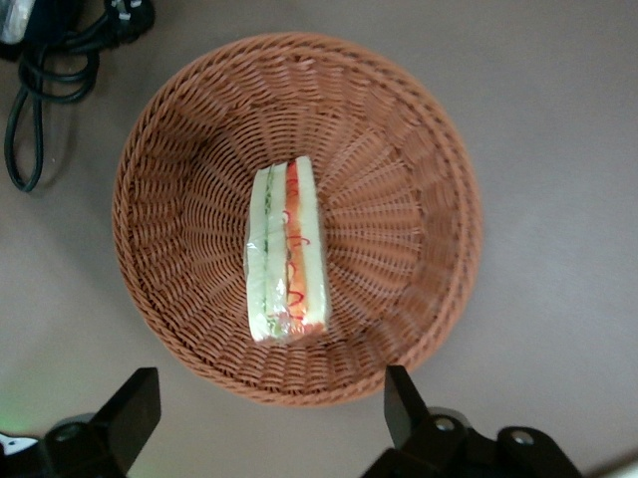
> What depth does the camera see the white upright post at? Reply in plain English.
I'd need a view that shows the white upright post, and this one doesn't.
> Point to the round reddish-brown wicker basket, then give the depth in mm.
(419, 148), 293mm
